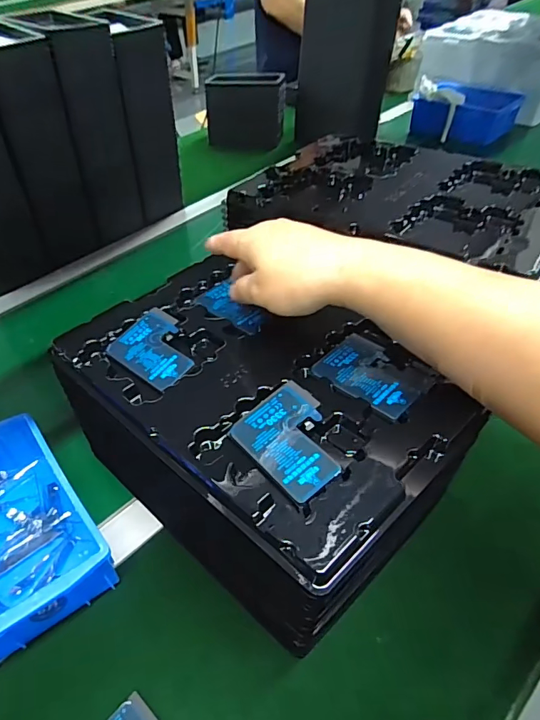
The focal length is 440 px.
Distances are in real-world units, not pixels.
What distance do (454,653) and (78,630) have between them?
300 millimetres

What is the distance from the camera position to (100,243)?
2.630 feet

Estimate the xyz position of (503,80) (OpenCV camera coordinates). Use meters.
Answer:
(0.548, -0.638, 1.306)

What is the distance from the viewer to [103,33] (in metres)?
0.684

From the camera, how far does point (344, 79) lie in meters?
1.061

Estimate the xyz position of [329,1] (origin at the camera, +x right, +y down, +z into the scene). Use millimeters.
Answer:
(98, -659, 1028)

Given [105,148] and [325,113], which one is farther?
[325,113]

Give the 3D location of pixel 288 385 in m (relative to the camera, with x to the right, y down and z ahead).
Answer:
(0.011, 0.023, 0.317)

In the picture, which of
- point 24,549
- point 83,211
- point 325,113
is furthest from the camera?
point 325,113

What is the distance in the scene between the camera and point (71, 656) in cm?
29.8

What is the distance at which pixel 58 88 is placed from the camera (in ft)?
2.161

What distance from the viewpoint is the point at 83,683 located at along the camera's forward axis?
0.284 metres

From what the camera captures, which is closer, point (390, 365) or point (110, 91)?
point (390, 365)

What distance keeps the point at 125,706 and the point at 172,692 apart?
0.036 meters

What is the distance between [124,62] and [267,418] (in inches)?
26.00

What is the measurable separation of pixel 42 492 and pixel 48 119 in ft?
1.753

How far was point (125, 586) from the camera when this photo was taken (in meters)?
0.342

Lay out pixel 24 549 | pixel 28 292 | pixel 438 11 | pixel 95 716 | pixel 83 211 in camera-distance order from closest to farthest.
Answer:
pixel 95 716 < pixel 24 549 < pixel 28 292 < pixel 83 211 < pixel 438 11

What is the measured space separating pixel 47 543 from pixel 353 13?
107.9 cm

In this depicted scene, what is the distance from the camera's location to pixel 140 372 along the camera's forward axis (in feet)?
1.120

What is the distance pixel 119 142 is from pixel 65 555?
2.145 feet

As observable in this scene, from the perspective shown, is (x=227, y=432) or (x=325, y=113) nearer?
(x=227, y=432)

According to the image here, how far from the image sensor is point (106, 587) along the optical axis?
32.8cm
